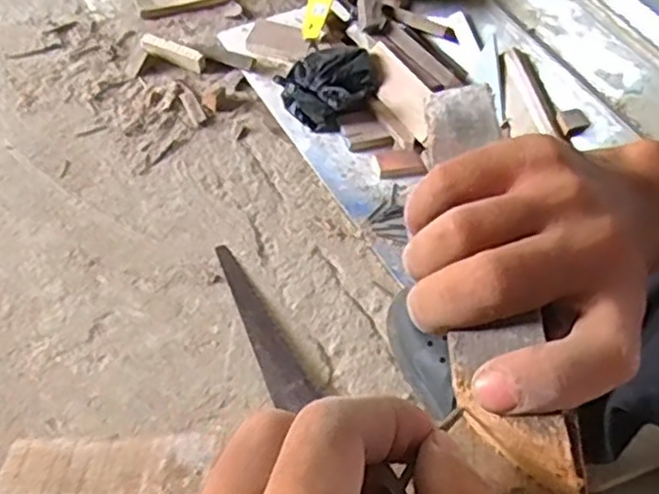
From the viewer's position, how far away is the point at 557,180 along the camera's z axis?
0.245 m

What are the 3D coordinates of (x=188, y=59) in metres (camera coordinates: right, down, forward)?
(-0.213, -0.285, 1.082)

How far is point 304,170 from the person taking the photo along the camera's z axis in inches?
39.22

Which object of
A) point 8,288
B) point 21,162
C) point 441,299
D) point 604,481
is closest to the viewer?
point 441,299

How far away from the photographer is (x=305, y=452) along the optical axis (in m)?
0.158

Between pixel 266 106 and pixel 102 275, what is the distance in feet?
1.141

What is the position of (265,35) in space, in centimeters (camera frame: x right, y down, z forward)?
(-10.0, -33.0, 111.0)

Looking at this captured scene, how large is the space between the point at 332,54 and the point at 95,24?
40.1 centimetres

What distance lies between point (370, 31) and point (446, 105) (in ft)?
2.535

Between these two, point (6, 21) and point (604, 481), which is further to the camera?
point (6, 21)

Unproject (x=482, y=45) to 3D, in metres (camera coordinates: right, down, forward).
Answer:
(0.220, -0.289, 1.010)

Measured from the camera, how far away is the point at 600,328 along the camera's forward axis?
20.6cm

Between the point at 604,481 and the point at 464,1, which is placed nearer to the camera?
the point at 604,481

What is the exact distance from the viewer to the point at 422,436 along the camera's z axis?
193 millimetres

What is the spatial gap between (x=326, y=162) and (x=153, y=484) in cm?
78.2

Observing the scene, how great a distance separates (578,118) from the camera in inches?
36.44

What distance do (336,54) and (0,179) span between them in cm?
49.0

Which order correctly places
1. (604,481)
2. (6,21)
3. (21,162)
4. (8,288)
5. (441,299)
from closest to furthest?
(441,299) → (604,481) → (8,288) → (21,162) → (6,21)

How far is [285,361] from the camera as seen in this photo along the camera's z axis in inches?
32.33

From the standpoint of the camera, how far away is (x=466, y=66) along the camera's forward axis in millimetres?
1044

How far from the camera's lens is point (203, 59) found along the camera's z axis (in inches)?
42.48

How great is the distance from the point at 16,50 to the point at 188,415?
0.663m

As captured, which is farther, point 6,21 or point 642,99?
point 6,21
